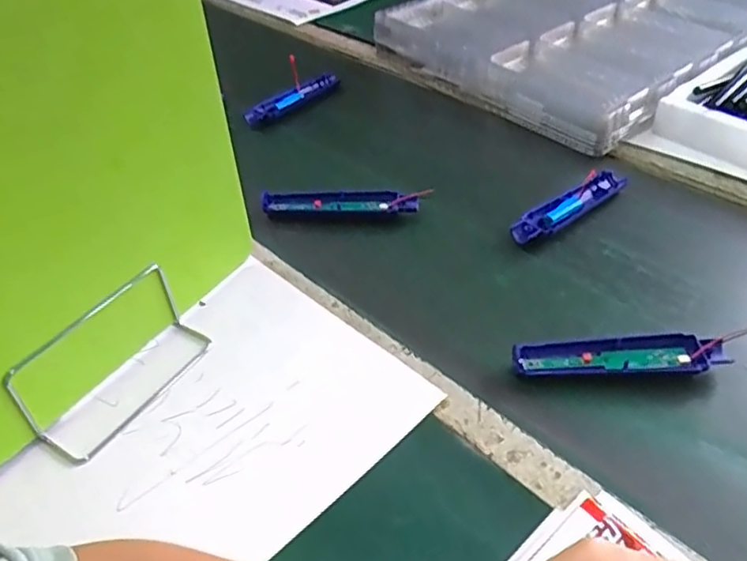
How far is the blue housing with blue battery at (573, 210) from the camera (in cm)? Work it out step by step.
Edges: (517, 244), (622, 177)
Physical span ≈ 13.5 cm
Span in the image = √((622 - 517)² + (244 - 177)²) = 125 px
Focal length ≈ 630 px
Distance from the camera = focal length × physical span / span in the image = 630 × 13.5 / 125 = 68.0 cm
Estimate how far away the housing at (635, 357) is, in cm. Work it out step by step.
Edges: (511, 356), (724, 353)
Physical span ≈ 17.7 cm
Span in the image = √((724 - 511)² + (356 - 353)²) = 213 px
Distance from the camera = focal length × physical span / span in the image = 630 × 17.7 / 213 = 52.4 cm
